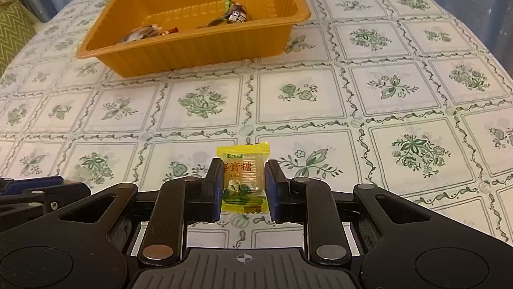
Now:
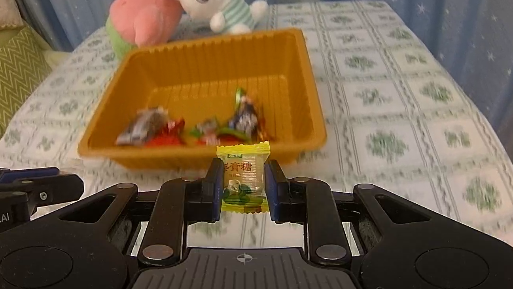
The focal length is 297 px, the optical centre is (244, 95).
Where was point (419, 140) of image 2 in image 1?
[401, 36]
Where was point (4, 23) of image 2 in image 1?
out of view
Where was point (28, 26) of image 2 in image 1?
[17, 1]
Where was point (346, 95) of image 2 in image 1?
[328, 5]
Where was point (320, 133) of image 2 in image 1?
[304, 10]
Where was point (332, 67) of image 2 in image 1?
out of view
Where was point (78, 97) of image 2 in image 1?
[73, 36]
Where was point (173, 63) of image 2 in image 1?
out of view
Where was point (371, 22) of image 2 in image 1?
out of view
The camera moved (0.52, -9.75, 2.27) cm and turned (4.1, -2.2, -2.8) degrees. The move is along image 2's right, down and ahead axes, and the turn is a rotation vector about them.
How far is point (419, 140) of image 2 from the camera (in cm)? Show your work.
Match in image 1: (401, 36)
Lens distortion: too large to triangulate
Depth by eye: about 31.2 cm
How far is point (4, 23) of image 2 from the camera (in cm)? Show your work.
Match in image 1: out of view, so can't triangulate
Depth by eye: about 100.0 cm
